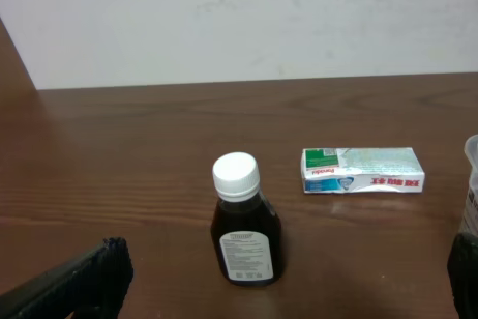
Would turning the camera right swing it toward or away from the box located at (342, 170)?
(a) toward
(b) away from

(a) toward

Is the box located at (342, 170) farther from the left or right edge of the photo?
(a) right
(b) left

(b) left

